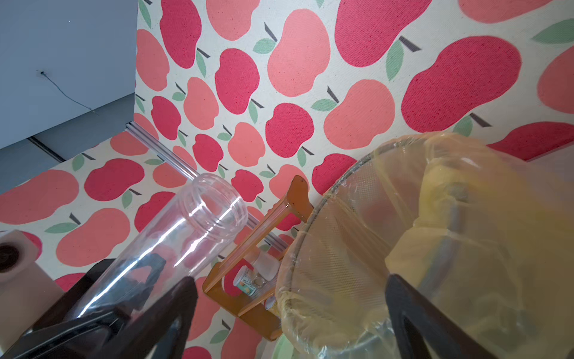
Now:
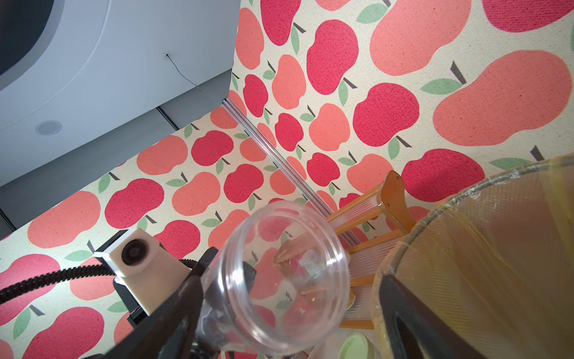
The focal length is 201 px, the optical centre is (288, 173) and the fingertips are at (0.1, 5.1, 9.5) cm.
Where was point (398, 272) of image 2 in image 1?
[299, 256]
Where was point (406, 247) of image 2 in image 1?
[304, 235]
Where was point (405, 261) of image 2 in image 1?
[304, 246]
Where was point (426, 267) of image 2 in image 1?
[320, 247]
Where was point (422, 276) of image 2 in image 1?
[318, 255]
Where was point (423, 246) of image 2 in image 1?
[316, 230]
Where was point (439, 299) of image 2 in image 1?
[335, 272]
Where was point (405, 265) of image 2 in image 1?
[304, 249]
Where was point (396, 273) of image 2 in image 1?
[297, 257]
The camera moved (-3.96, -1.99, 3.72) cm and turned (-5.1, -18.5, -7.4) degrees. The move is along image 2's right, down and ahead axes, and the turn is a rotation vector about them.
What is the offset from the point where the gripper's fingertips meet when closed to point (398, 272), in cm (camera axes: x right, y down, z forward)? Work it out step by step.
In image 1: (299, 256)
Lens distortion: small
Without the rotation = (299, 256) rotated by (5.1, 18.5, 7.4) degrees = (356, 245)
Parallax in x = 356 - 398 = -42 px
Pixels from centre = 356 - 288 = 68 px
Depth = (focal length * move right - pixels from centre * move ahead) / parallax = (201 * (-3.96) - 68 * 3.72) / (-42) = (-795.96 - 252.96) / (-42) = -1048.92 / (-42) = 25.0 cm
Right of the camera ≈ 13.7 cm
Down from the camera ≈ 11.6 cm
From the fingertips = (right, down, depth) - fingertips = (13.7, 11.6, 25.0) - (0.1, 5.1, 9.5) = (13.6, 6.5, 15.5) cm
Would closing now pinch that exact spot? no
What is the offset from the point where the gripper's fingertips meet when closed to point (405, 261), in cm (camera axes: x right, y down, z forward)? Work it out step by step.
In image 1: (304, 246)
Lens distortion: small
Without the rotation = (304, 246) rotated by (5.1, 18.5, 7.4) degrees = (363, 237)
Parallax in x = 363 - 405 = -42 px
Pixels from centre = 363 - 288 = 75 px
Depth = (focal length * move right - pixels from centre * move ahead) / parallax = (201 * (-3.96) - 75 * 3.72) / (-42) = (-795.96 - 279) / (-42) = -1074.96 / (-42) = 25.6 cm
Right of the camera ≈ 14.9 cm
Down from the camera ≈ 10.6 cm
From the fingertips = (right, down, depth) - fingertips = (14.9, 10.6, 25.6) - (0.1, 5.1, 9.5) = (14.8, 5.5, 16.1) cm
Would closing now pinch that exact spot? no
